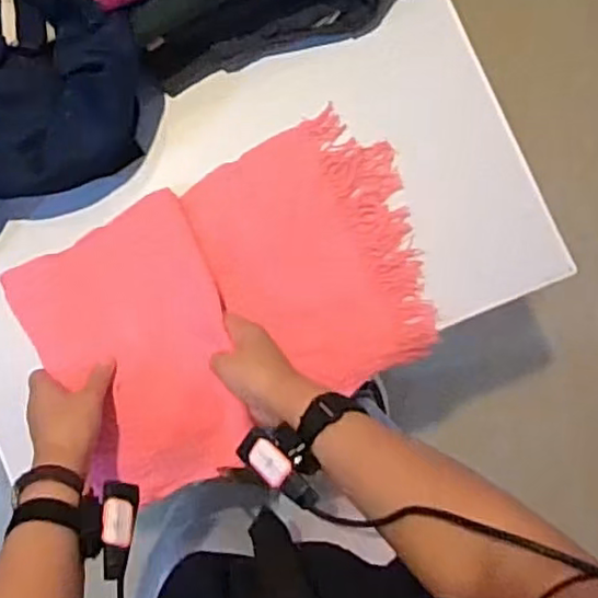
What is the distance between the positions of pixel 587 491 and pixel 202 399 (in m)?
0.956

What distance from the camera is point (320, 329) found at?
0.699 m

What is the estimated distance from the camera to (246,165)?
28.03 inches

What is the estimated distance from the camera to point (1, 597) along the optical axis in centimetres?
45.8

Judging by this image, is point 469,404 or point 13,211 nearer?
point 13,211

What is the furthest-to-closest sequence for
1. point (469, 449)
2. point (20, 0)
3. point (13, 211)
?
1. point (469, 449)
2. point (13, 211)
3. point (20, 0)

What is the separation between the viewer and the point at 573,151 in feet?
4.851

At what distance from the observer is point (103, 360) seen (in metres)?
0.667

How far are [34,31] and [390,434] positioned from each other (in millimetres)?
480

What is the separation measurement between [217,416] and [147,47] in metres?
0.347

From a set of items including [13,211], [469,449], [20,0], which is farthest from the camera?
[469,449]

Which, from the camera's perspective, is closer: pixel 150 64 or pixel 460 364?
pixel 150 64

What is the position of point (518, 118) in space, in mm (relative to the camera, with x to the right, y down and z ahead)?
(430, -356, 1478)

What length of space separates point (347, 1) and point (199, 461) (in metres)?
0.471

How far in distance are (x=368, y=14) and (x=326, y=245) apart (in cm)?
24.1

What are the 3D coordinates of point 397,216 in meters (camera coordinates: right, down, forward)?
(0.095, -0.081, 0.721)

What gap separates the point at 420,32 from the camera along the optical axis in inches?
29.71

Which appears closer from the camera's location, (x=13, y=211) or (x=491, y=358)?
(x=13, y=211)

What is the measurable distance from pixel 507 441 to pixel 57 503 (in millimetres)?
1026

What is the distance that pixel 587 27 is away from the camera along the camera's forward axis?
149.4 cm

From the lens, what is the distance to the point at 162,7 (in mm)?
608

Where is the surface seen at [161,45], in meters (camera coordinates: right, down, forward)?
(-0.125, -0.229, 0.640)

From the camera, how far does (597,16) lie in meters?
1.493
